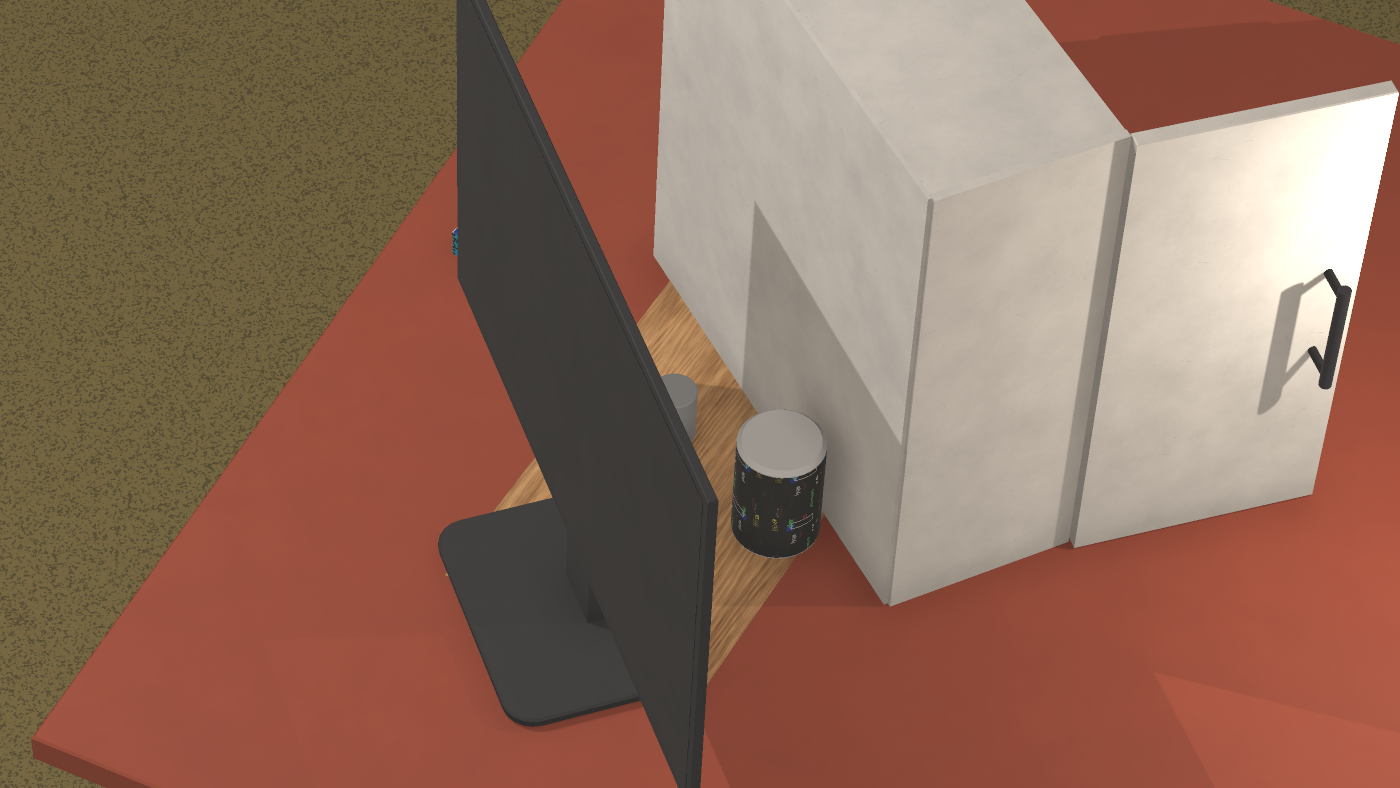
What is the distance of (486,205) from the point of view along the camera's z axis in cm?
353.8

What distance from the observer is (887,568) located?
358.4 centimetres

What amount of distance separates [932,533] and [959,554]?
0.050 metres

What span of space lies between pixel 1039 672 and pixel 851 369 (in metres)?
0.295

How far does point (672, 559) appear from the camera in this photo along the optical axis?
10.542ft

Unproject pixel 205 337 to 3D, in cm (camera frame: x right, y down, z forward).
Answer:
(-54.9, -6.3, 490.2)

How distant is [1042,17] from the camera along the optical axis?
4.096m

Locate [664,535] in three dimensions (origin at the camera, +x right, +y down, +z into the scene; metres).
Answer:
(-0.026, 0.103, 3.220)

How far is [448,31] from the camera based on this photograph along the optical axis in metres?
5.246

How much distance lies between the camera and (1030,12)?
340.7cm

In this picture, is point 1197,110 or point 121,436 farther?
point 121,436

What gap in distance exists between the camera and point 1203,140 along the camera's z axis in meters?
3.333

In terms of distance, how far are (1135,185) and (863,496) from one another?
0.391 m

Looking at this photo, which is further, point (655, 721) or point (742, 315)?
point (742, 315)

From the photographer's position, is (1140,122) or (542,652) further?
(1140,122)

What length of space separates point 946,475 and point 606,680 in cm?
31.8

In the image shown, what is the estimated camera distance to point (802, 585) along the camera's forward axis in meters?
3.628
